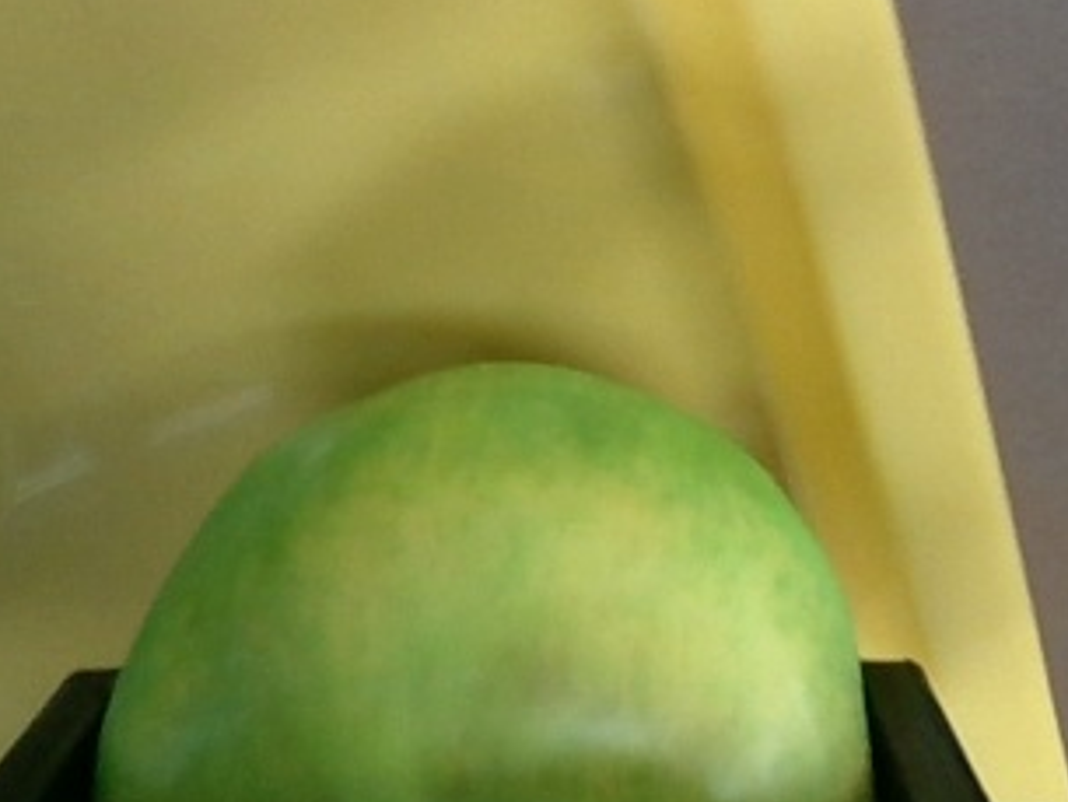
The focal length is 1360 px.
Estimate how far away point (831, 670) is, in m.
0.131
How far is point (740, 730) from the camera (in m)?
0.121
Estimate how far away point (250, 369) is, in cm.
17.5
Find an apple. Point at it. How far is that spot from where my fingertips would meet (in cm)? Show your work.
Where the fingertips would meet: pixel (497, 702), depth ≈ 16.4 cm
Apple: pixel (488, 712), depth ≈ 11.7 cm
Forward = object depth − fingertip depth = 11.7 − 16.4 = -4.7 cm
Right of the fingertips ≈ 0.2 cm
Down from the fingertips ≈ -1.6 cm
Straight-line distance = √(forward² + right² + down²) = √((-4.7)² + 0.2² + (-1.6)²) = 5.0 cm
